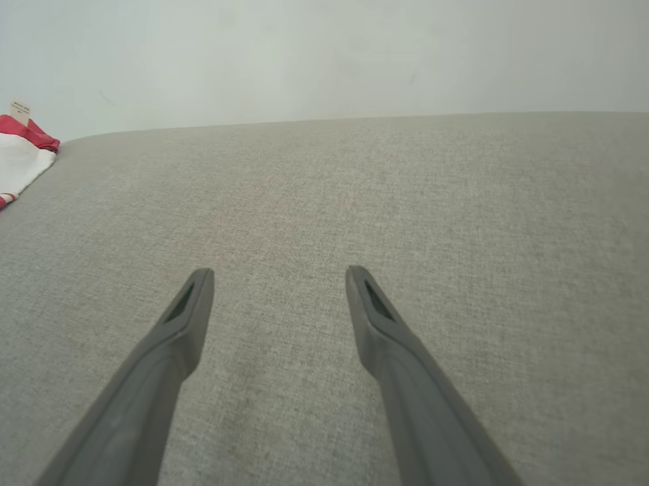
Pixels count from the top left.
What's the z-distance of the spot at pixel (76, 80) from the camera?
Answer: 628 mm
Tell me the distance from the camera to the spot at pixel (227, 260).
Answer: 170 mm
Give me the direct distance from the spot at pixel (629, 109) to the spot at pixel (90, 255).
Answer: 585 mm
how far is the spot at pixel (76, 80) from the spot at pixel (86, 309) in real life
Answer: 701 mm
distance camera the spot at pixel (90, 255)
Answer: 192 mm
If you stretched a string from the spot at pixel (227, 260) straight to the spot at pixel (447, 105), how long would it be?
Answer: 429 mm
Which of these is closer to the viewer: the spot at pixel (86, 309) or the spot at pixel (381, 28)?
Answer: the spot at pixel (86, 309)
